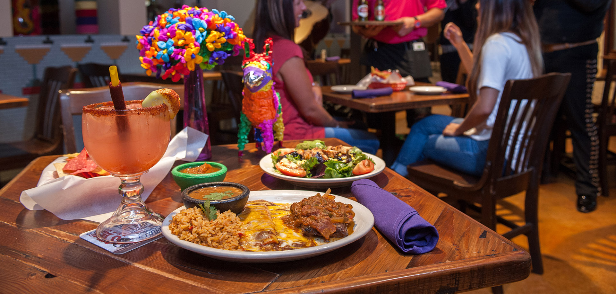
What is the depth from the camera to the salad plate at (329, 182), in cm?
104.6
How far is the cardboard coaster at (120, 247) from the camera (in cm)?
74.3
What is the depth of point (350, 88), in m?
2.924
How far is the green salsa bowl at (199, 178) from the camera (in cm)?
98.4
